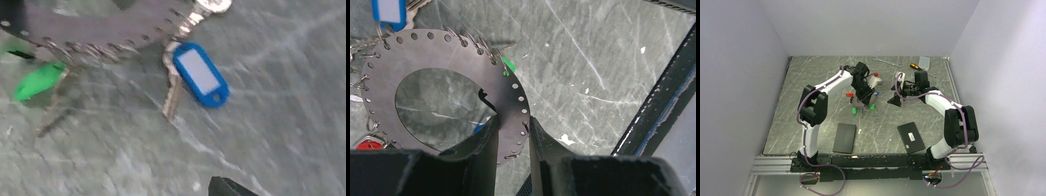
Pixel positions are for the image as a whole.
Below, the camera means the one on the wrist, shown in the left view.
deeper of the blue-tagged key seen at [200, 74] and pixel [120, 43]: blue-tagged key seen at [200, 74]
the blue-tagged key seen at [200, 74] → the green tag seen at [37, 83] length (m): 0.10
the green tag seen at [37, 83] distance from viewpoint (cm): 27
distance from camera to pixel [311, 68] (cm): 31
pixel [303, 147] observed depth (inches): 11
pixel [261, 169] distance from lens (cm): 28
